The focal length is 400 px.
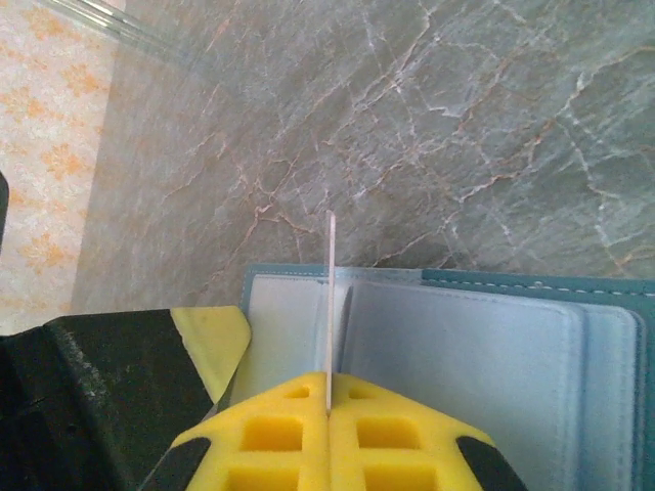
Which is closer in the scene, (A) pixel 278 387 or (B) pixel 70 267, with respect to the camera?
(A) pixel 278 387

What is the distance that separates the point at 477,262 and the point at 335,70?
4.06 inches

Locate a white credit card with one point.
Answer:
(329, 297)

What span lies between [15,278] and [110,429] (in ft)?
1.85

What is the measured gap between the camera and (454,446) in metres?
0.06

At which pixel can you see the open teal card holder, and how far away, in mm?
(461, 348), 91 mm

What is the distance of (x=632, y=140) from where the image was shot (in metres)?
0.08

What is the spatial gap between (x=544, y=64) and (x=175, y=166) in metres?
0.26

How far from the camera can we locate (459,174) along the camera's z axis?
0.11m

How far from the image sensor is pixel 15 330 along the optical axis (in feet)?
1.75

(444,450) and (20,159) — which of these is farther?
(20,159)

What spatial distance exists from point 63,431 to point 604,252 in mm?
147

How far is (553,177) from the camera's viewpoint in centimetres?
9.0

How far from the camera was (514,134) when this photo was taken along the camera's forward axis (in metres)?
0.10

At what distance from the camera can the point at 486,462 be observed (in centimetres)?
5.7

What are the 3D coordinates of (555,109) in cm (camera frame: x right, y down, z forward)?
(5.2, -3.1, 9.3)

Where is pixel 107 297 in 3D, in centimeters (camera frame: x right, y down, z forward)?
(-20.8, 5.1, 36.9)

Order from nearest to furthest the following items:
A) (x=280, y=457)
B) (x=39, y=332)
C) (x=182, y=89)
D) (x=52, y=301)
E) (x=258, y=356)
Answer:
(x=280, y=457)
(x=39, y=332)
(x=258, y=356)
(x=182, y=89)
(x=52, y=301)

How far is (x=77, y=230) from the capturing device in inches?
23.54
